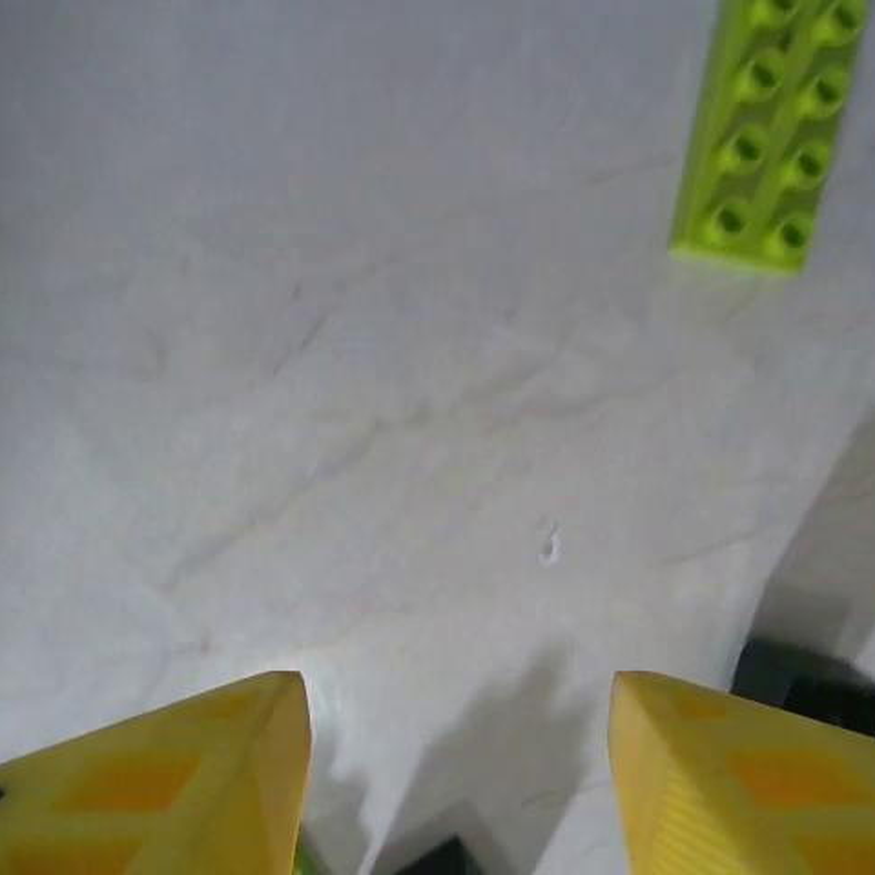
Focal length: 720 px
After turning this image 90 degrees to the left, is the studs-up black cube at 813,684 in the bottom or top half? top
Between saying the studs-up black cube at 813,684 is on the photo's right and saying it is on the photo's left, which is the mistake, the second or the first? the second
If the image were rotated 180 degrees, which side would the lime-green brick at 777,82 be on, right or left? left
When handing tools across in bottom-to-top image order, which of the studs-up black cube at 813,684 or the lime-green brick at 777,82 passes over first? the studs-up black cube
